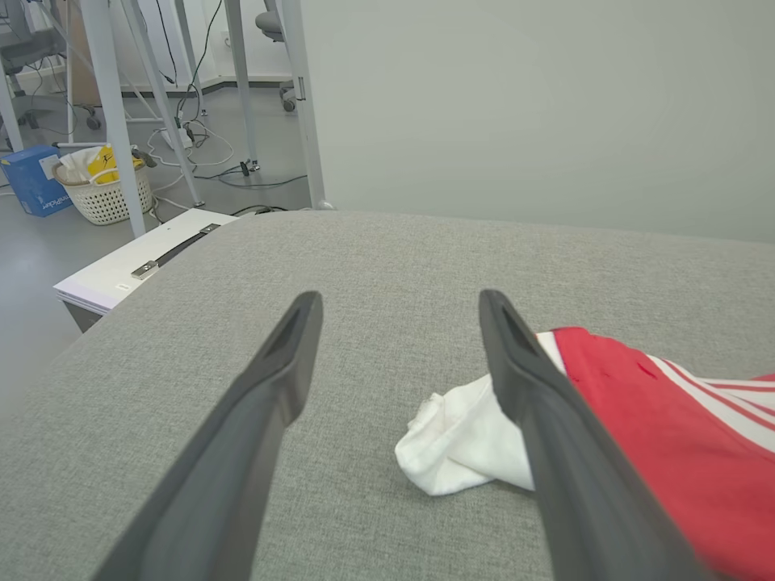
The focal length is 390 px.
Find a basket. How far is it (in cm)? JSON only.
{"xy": [99, 202], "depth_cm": 120.4}
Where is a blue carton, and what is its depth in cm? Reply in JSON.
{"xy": [27, 164], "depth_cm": 121.5}
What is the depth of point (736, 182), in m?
0.534
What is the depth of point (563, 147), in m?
0.570
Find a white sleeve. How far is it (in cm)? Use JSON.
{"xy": [462, 446], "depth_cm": 18.3}
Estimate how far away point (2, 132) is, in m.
2.076
